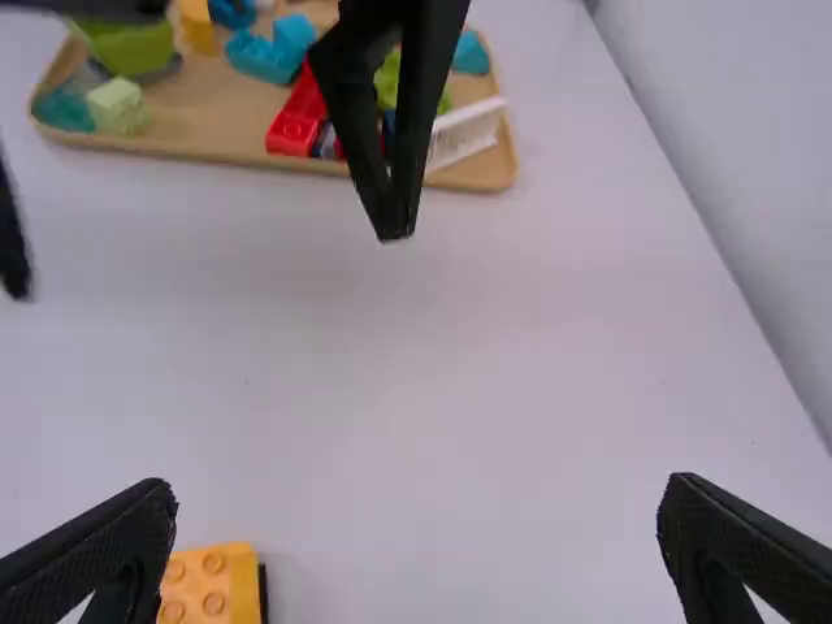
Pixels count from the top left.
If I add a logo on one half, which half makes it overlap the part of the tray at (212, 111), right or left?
Left

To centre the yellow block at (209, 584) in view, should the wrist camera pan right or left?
Left

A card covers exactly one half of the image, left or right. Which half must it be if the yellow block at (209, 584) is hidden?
Left

